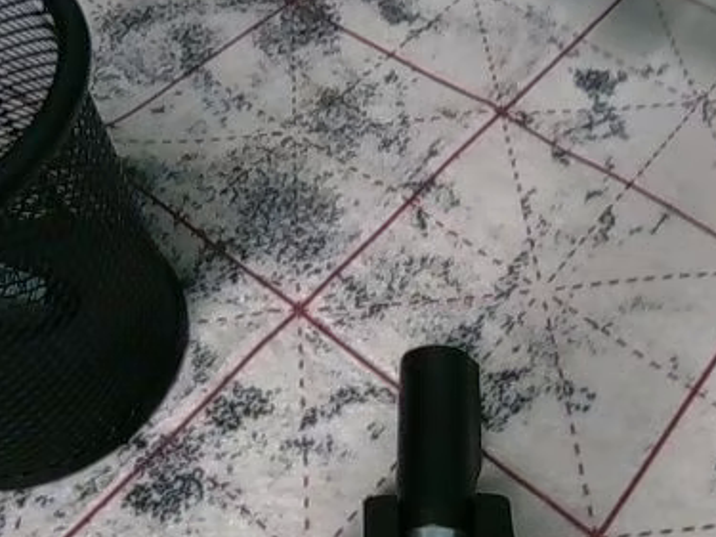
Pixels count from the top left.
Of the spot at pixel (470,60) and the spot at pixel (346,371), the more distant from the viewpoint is the spot at pixel (470,60).
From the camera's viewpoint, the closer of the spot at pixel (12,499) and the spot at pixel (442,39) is the spot at pixel (12,499).
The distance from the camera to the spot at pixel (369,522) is 15 centimetres.
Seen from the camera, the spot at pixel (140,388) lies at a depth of 19 centimetres.
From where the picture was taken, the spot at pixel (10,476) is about 18 centimetres away.
